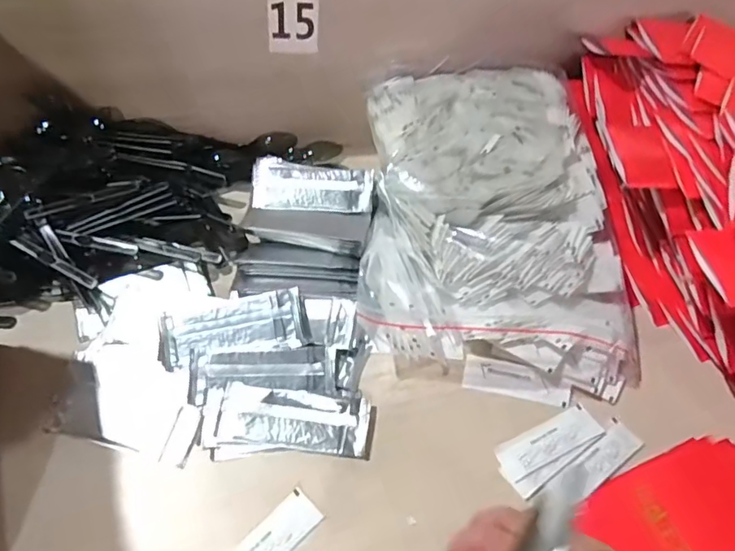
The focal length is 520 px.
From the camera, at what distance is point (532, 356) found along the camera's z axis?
45.3 centimetres

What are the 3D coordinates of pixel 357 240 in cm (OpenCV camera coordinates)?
(-1.0, -3.3, 49.7)

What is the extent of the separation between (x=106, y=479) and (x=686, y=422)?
0.485 m

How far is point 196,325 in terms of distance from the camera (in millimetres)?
455

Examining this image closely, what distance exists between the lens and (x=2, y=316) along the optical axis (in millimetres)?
474

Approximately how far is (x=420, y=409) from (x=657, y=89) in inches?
15.73

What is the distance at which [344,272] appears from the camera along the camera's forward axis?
0.478m

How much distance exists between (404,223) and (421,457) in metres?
0.207

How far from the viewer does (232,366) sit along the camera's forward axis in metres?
0.445

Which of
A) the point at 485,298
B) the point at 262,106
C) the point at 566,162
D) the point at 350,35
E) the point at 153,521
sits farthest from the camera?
the point at 350,35

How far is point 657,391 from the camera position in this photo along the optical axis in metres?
0.465

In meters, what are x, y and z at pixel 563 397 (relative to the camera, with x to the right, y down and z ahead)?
(0.171, 0.106, 0.448)

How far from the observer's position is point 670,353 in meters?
0.481

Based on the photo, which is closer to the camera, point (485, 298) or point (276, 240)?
point (485, 298)

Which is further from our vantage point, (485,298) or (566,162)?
(566,162)

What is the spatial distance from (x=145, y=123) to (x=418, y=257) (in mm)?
338

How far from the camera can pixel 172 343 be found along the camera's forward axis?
448 mm

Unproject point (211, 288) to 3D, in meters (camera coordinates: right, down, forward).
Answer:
(-0.154, 0.012, 0.510)

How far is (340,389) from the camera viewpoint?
446mm

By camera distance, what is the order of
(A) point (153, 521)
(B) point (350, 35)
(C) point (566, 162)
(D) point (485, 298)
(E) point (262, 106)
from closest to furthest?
(A) point (153, 521), (D) point (485, 298), (C) point (566, 162), (E) point (262, 106), (B) point (350, 35)

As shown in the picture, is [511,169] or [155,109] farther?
[155,109]

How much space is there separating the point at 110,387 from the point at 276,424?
0.148 meters

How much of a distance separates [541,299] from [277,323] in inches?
9.42
